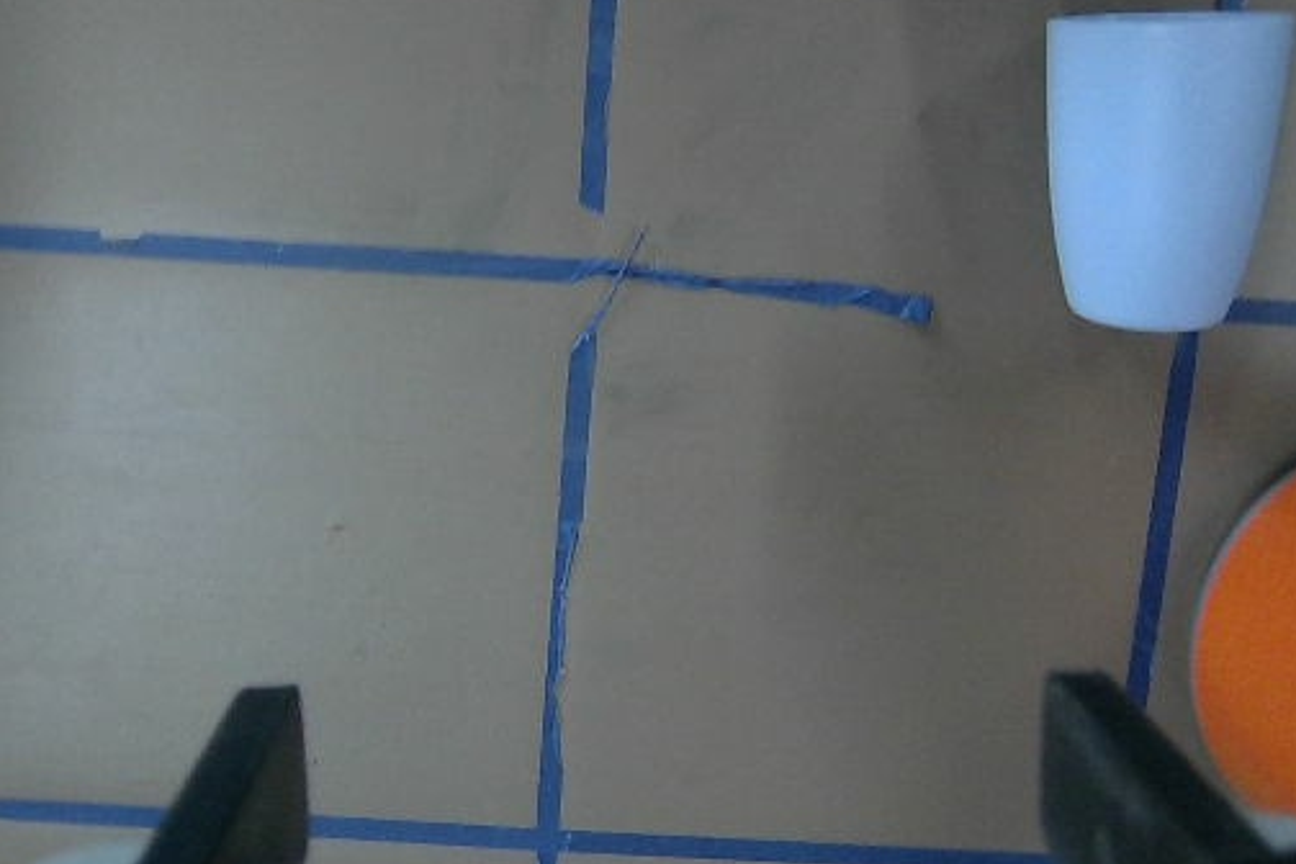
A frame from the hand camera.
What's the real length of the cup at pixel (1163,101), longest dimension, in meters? 0.107 meters
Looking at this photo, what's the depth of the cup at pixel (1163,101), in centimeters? 39.1 centimeters
